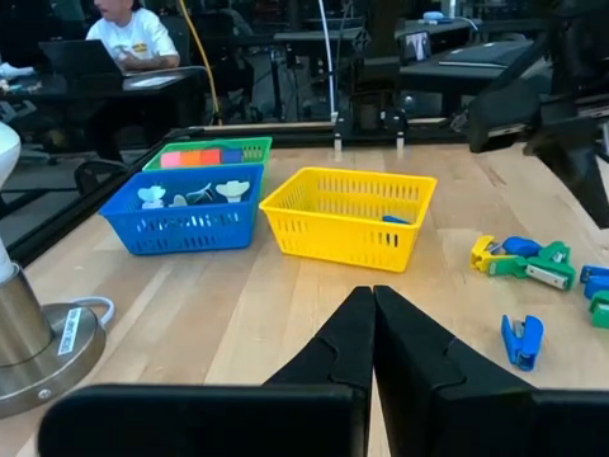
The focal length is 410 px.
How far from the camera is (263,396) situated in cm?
3.5

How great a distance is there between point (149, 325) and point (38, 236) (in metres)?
0.23

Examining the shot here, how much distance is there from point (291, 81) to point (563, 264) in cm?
283.4

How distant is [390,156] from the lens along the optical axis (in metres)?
0.65

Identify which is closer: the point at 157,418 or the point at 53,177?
the point at 157,418

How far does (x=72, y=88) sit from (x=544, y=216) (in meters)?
2.27

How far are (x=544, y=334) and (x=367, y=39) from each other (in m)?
0.49

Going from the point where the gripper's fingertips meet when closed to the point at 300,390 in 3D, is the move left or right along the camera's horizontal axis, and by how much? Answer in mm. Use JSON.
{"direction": "left", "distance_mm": 18}

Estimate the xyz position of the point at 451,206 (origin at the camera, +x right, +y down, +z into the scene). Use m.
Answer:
(0.176, -0.027, 0.482)

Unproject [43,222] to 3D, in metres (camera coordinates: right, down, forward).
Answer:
(-0.304, -0.007, 0.498)

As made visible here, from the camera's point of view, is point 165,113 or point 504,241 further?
point 165,113

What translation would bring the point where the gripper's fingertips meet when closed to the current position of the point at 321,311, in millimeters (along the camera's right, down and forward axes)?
(-3, 47, 225)

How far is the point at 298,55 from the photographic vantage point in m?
2.79

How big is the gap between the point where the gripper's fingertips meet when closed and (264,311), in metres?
0.24

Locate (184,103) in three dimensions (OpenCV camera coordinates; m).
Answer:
(-0.620, -0.651, 2.186)

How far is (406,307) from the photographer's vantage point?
0.09 m

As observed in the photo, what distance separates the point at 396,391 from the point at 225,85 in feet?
10.17

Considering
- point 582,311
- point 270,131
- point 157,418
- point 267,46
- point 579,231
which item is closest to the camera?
point 157,418

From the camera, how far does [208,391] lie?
3.6 cm

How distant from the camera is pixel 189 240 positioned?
0.43 metres

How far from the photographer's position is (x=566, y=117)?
0.849 ft

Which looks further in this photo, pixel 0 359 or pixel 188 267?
pixel 188 267

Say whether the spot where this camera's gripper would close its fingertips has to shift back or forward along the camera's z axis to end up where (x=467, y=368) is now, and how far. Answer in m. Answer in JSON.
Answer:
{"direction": "back", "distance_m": 0.047}

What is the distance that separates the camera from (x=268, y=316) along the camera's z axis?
334 millimetres

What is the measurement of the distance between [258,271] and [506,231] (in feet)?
0.85

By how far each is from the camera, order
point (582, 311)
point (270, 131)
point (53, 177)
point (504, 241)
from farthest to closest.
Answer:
point (53, 177), point (270, 131), point (504, 241), point (582, 311)

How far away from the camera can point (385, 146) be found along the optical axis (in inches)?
27.80
